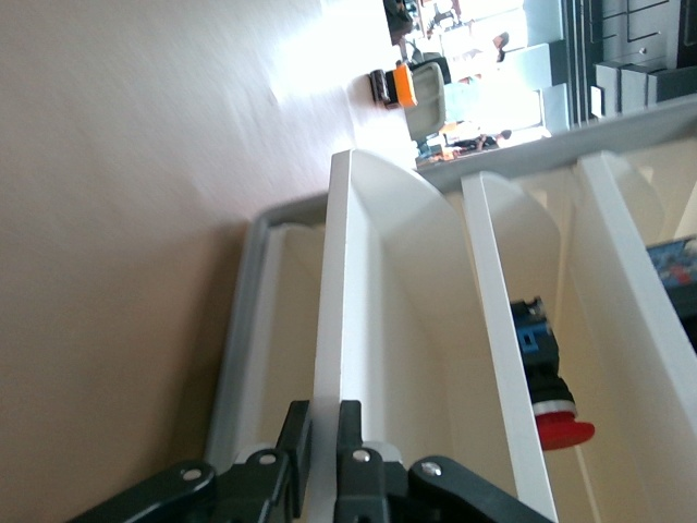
The distance separating the spot at pixel (322, 337) and the red button near (557, 418) is roughly 134 mm.
In this image, the depth of the red button near (557, 418) is roughly 215 mm.
The camera sees the spot at pixel (423, 410) at a depth of 276 mm.
Measured from the camera, the spot at pixel (237, 159) sits behind the spot at pixel (192, 246) by 63 mm.
